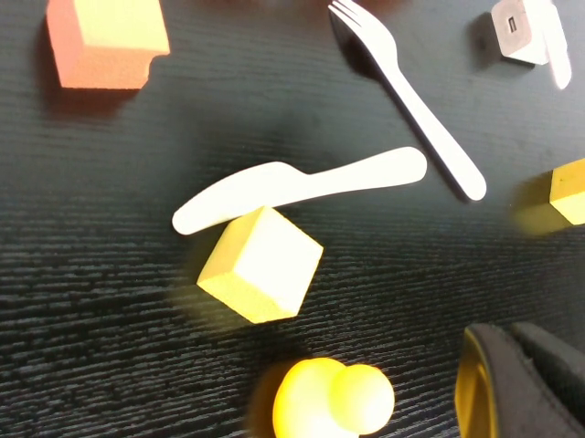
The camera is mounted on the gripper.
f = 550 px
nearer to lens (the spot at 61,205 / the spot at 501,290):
The spot at 61,205
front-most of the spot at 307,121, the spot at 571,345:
The spot at 307,121
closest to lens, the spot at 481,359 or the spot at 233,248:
The spot at 481,359
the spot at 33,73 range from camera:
23.8 centimeters
